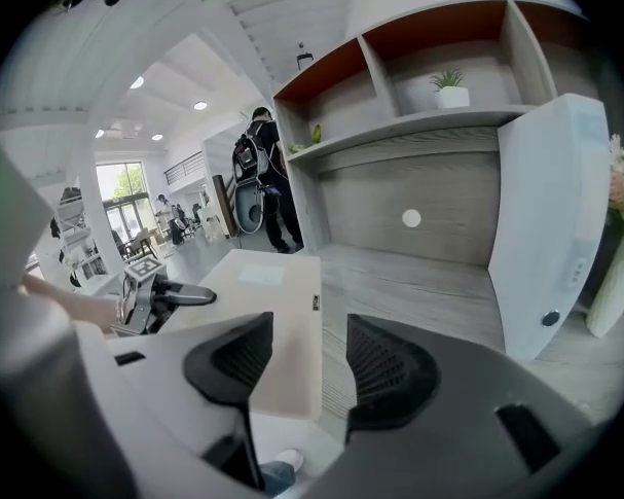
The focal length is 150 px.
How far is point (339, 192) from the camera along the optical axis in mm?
503

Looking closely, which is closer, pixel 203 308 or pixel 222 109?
pixel 203 308

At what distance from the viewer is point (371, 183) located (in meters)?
0.413

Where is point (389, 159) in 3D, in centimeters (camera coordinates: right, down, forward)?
(20.4, -23.4, 34.6)

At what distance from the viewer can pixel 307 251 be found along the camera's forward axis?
0.562m

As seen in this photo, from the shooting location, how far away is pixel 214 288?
0.247 m

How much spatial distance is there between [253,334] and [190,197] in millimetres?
6367

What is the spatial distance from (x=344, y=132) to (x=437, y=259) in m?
0.460

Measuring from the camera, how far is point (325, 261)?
49.7 centimetres

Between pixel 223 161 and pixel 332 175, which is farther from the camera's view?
pixel 223 161

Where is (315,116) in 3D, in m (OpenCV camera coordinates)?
(0.011, -0.446, 0.420)

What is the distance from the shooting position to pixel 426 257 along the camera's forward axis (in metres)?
0.391

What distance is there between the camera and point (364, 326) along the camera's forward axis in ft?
0.253

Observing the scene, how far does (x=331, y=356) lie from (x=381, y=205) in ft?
1.319

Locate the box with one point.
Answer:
(276, 323)

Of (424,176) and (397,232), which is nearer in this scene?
(424,176)

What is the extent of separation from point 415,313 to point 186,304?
1.303ft

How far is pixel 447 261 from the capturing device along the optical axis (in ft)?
1.135
